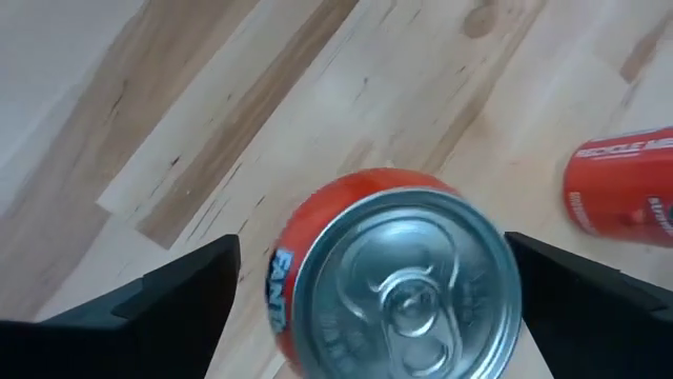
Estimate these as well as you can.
Q1. Where's the can seen at (x=617, y=175) relative to you, gripper frame, all three ways, in mm? A rough figure will do.
A1. 138 to the right, 3 up and 75 forward

